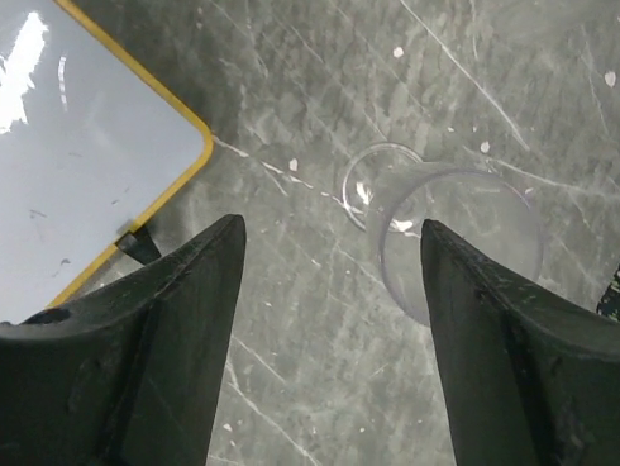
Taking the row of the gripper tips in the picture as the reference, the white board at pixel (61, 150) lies above it.
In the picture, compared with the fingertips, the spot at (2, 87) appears higher.
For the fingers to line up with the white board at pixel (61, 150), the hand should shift 17.0 cm left.
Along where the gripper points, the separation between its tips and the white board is 11.5 cm.
